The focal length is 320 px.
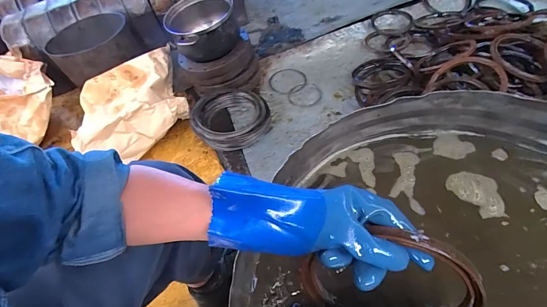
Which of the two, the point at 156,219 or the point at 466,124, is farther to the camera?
the point at 466,124

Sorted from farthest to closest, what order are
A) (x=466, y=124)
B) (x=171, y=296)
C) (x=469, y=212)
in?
(x=171, y=296) > (x=466, y=124) > (x=469, y=212)

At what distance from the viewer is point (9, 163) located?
24.0 centimetres

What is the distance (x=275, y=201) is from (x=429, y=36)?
45.03 inches

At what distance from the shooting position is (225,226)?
323 millimetres

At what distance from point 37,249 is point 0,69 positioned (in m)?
1.230

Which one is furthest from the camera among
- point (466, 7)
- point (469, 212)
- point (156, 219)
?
point (466, 7)

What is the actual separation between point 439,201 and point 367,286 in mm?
258

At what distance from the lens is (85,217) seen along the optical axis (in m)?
0.297

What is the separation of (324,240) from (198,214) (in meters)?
0.128

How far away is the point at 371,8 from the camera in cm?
139.7

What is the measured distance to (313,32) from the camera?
1348 mm

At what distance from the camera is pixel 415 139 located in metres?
0.569

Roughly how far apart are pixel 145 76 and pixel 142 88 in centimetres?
5.4

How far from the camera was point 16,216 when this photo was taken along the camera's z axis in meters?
0.231

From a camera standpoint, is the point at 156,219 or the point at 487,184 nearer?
the point at 156,219

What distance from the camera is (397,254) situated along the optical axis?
1.014ft

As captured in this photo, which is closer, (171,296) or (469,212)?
(469,212)

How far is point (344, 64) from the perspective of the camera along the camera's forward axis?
1.157m

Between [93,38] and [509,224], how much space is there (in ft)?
4.178

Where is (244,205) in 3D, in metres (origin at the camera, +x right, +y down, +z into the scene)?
(-0.028, 0.051, 0.315)

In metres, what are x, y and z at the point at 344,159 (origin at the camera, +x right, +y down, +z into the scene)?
(0.124, 0.011, 0.559)

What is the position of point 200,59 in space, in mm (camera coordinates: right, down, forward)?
(-227, -290, 998)
